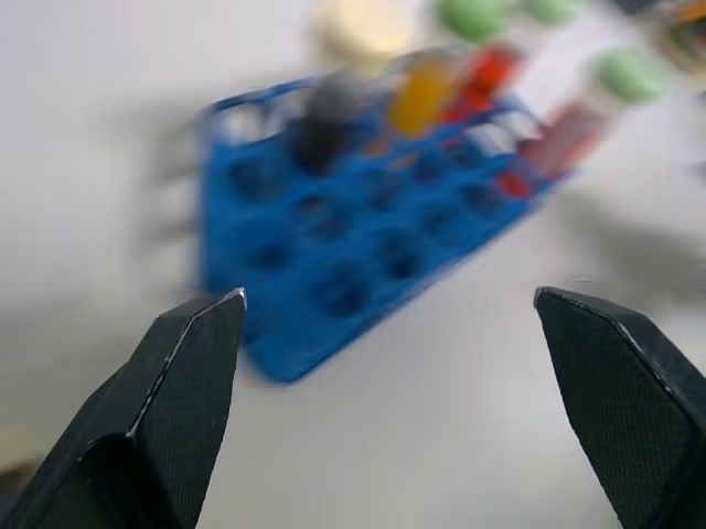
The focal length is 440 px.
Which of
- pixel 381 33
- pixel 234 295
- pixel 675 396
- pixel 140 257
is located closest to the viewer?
pixel 675 396

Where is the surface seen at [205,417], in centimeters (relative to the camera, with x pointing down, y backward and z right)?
(2.7, -7.6, -2.6)

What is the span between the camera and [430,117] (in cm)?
24.9

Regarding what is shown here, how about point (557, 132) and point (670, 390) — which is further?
point (557, 132)

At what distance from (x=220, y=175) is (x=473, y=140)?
17.3 cm

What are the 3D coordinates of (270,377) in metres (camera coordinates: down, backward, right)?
(0.054, -0.208, -0.040)

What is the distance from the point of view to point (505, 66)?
0.271 metres

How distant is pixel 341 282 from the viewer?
7.89 inches

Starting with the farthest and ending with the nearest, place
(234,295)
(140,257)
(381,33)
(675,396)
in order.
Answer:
(140,257) → (381,33) → (234,295) → (675,396)

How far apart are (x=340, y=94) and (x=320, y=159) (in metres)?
0.039

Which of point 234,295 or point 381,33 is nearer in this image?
point 234,295

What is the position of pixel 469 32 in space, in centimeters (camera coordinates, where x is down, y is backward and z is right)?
(-11.0, -20.2, 5.4)

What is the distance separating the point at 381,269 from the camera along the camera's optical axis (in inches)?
8.35

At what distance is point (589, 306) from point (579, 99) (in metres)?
0.207

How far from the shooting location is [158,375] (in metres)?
0.063

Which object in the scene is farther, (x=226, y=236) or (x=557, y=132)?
(x=557, y=132)

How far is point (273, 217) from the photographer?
0.204 meters

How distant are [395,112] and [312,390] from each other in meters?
0.160

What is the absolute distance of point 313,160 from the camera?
0.700 ft

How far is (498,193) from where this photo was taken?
0.887 ft

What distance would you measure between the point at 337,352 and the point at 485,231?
0.110 metres

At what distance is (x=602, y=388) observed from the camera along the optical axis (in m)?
0.076
